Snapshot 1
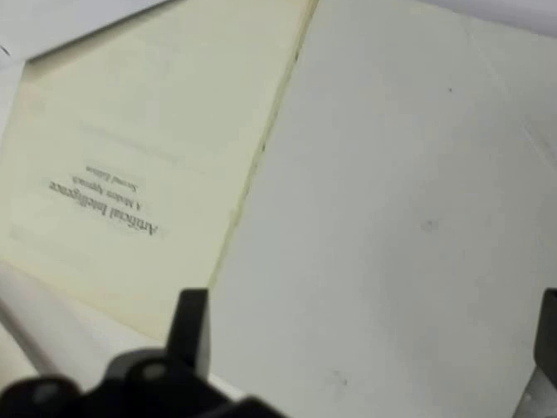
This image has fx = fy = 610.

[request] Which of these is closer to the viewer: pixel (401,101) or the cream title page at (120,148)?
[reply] Pixel (401,101)
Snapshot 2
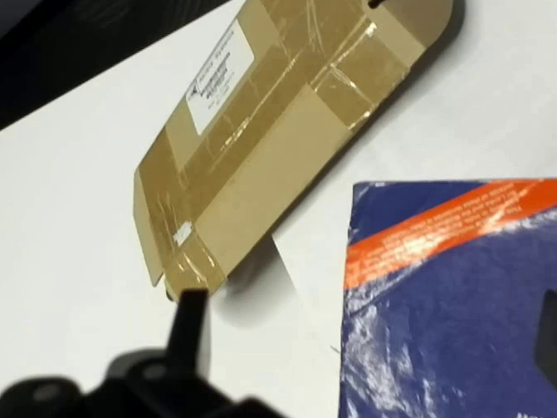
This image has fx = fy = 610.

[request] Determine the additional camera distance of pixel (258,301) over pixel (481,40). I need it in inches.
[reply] 5.3 inches
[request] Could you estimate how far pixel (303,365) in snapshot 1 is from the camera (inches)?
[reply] 13.5 inches
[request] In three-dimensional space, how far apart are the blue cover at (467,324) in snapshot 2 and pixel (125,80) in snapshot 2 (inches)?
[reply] 18.5 inches
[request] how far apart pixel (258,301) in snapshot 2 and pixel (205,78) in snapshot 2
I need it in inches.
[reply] 7.0 inches
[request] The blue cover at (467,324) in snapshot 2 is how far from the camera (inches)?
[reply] 11.9 inches
